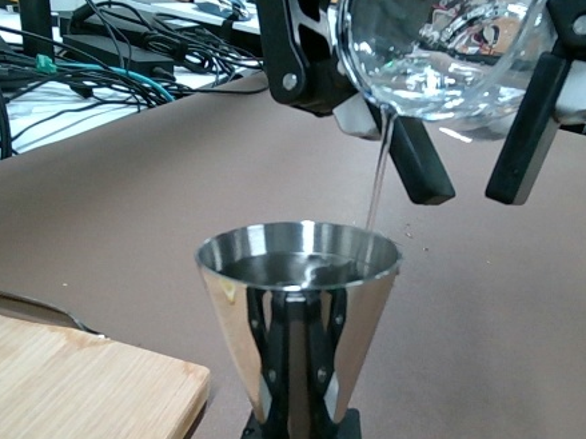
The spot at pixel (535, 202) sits 0.635 m from the camera.
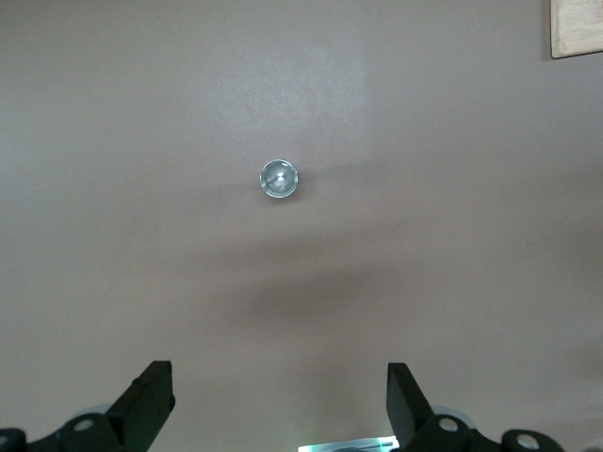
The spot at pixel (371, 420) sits 0.665 m from the camera.
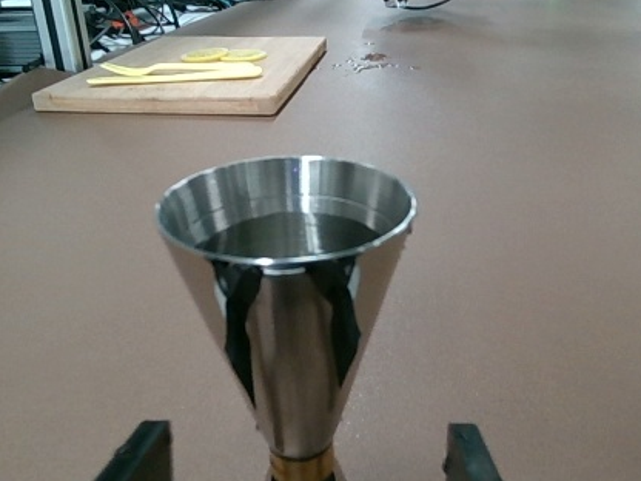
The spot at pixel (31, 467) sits 0.201 m from the camera.
